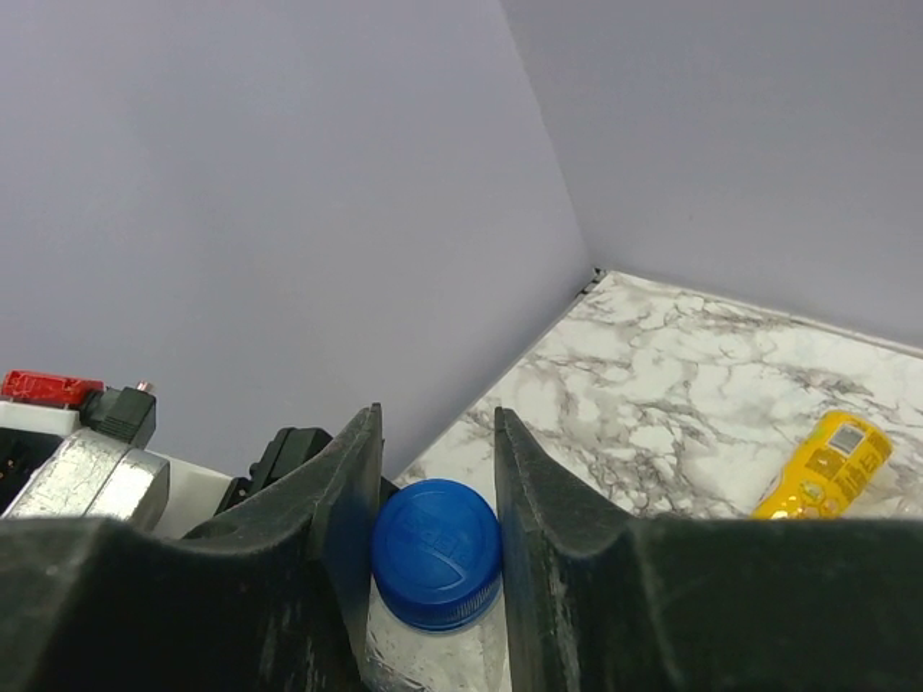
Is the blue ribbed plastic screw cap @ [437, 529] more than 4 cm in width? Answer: no
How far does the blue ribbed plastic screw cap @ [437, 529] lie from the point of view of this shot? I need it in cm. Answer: That's 11.6 cm.
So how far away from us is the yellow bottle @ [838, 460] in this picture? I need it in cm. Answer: The camera is 53.4 cm from the yellow bottle @ [838, 460].
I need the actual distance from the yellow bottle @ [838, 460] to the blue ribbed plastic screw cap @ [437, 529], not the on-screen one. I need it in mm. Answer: They're about 557 mm apart.
